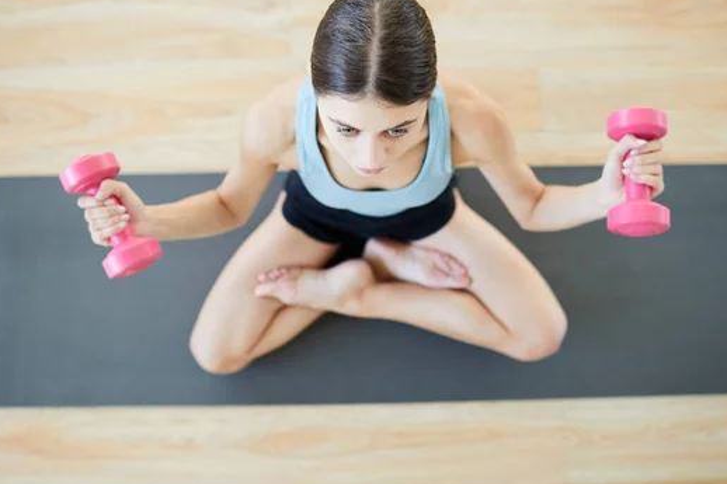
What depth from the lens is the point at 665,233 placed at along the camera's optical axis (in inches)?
68.2

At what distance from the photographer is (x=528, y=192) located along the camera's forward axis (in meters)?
1.34

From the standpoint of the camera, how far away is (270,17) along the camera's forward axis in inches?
72.5

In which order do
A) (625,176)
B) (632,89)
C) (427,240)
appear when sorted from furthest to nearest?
(632,89)
(427,240)
(625,176)

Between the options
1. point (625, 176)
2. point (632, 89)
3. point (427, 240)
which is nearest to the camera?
point (625, 176)

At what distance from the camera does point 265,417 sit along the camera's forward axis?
1672 mm

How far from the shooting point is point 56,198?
1.75 meters

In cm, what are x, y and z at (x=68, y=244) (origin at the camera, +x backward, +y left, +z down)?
(-173, 69, 1)

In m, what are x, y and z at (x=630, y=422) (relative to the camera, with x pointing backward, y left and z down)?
(-1.68, -0.60, 0.41)

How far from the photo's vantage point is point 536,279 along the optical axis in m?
1.55

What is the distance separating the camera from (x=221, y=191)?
1365mm

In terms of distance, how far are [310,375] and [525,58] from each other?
0.93 m

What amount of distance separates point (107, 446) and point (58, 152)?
70 cm

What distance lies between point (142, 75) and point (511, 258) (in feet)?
3.29

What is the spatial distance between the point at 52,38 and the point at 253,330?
92cm

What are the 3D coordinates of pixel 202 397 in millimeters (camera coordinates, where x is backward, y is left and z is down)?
(-1670, 362, 351)

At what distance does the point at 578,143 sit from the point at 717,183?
336 millimetres

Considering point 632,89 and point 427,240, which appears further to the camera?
point 632,89

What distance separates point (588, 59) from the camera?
1.84m

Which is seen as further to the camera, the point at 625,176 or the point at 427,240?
the point at 427,240

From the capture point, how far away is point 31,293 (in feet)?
5.64

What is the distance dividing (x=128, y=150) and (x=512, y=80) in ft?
3.10

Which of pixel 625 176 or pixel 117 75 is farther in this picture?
pixel 117 75
